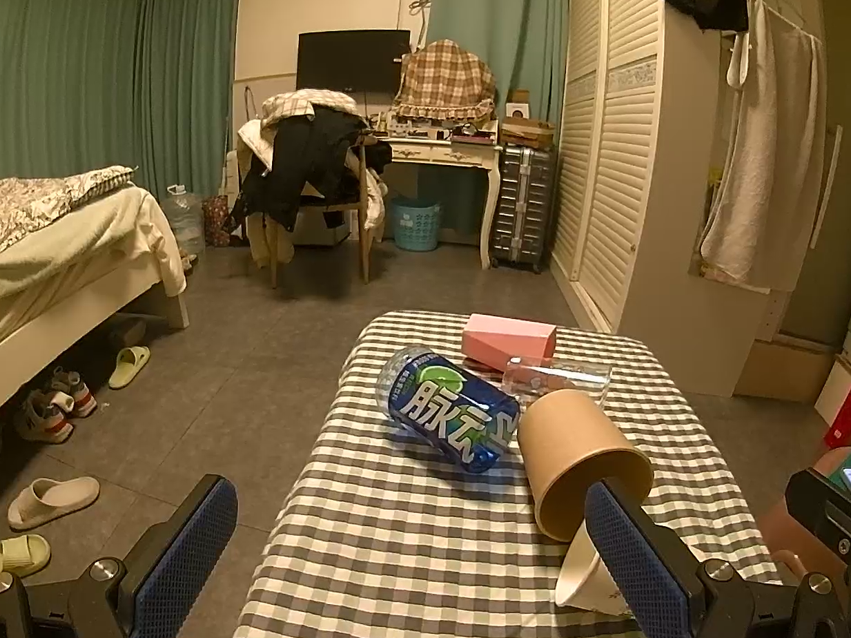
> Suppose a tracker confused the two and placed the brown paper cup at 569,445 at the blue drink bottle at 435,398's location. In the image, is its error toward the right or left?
left
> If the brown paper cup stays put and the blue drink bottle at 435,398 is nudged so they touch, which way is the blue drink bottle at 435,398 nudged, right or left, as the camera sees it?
right
